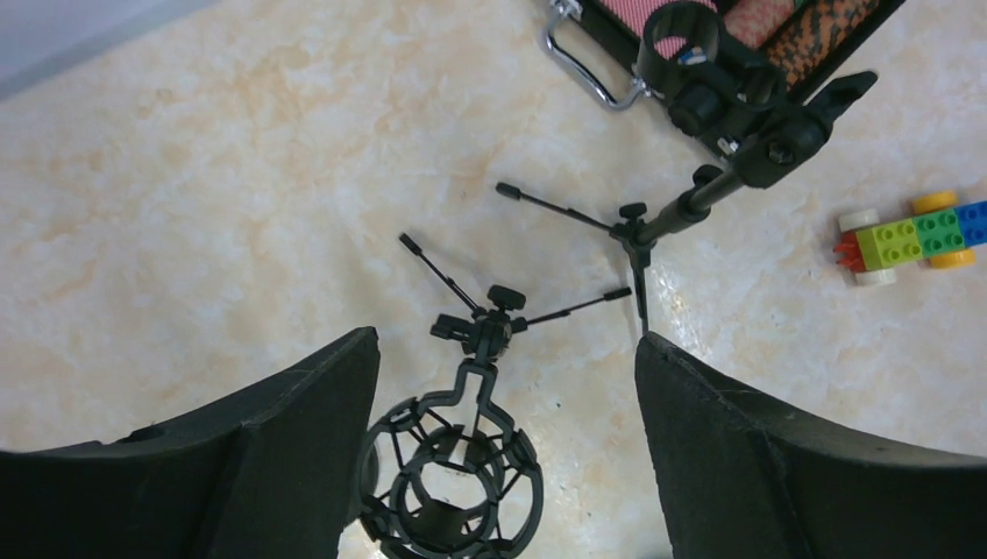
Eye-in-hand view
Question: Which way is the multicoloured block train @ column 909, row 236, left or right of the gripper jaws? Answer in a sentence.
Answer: Relative to the end effector, the multicoloured block train @ column 909, row 236 falls on the right.

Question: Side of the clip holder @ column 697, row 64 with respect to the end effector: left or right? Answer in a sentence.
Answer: To line up with the clip holder @ column 697, row 64, the gripper must shift right.

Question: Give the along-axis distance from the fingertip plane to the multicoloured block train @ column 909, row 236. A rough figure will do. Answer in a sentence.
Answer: Along the tool axis, the multicoloured block train @ column 909, row 236 sits beyond the tool tip by 19 cm.

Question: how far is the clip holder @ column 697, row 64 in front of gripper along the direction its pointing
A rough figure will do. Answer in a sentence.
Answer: The clip holder @ column 697, row 64 lies ahead of the gripper tips, along the gripper axis, by 9 cm.

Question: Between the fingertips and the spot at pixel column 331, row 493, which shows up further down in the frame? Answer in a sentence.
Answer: In the frame, the spot at pixel column 331, row 493 appears further down.

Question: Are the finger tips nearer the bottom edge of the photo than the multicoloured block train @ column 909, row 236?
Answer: Yes.

